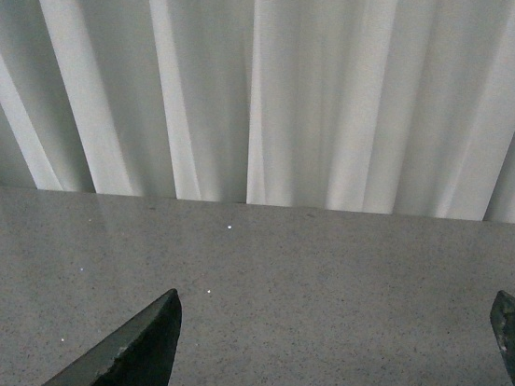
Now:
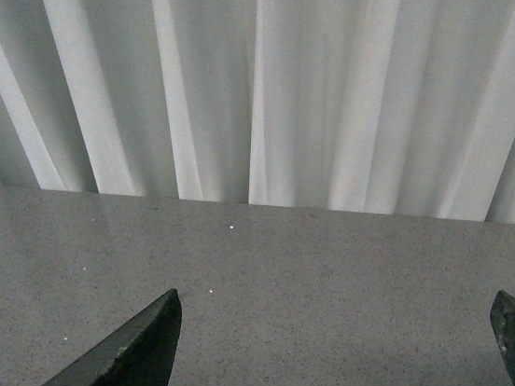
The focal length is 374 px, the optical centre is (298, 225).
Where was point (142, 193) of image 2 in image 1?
[139, 193]
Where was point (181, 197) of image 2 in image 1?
[178, 197]
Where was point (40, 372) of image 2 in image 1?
[37, 374]
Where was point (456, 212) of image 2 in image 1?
[454, 211]
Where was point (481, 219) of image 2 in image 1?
[480, 218]
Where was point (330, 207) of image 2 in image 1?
[328, 207]
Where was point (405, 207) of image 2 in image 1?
[403, 206]
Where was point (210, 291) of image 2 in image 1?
[208, 291]
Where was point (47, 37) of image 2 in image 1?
[43, 37]
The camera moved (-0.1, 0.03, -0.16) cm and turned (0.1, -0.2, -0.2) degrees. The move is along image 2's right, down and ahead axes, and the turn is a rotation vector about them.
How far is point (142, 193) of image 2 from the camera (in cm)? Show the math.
In image 1: (139, 193)
Lens distortion: small
Without the rotation = (139, 193) rotated by (-0.1, 0.2, 0.2) degrees = (141, 193)
Shift in x = 141 - 142 = -1 px, too small to triangulate
Depth ≈ 70.2 cm
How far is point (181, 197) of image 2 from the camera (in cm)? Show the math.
In image 1: (178, 197)
Lens distortion: small
Without the rotation = (178, 197) rotated by (-0.1, 0.2, 0.2) degrees = (180, 197)
Shift in x = 180 - 181 = -1 px, too small to triangulate
Depth ≈ 69.4 cm
